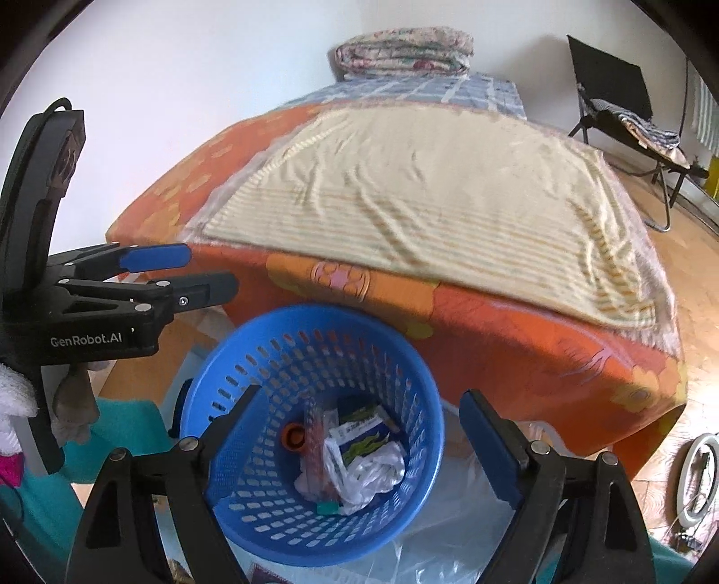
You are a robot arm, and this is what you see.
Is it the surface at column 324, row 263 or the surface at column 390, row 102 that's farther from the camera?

the surface at column 390, row 102

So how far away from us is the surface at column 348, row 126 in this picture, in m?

around 0.431m

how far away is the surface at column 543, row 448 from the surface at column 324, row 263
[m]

around 0.218m

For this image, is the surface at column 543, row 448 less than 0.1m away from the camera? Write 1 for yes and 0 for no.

1

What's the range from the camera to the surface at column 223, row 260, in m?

around 0.286m

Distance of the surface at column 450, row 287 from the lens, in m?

around 0.213m

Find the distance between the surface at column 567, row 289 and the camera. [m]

around 0.193m

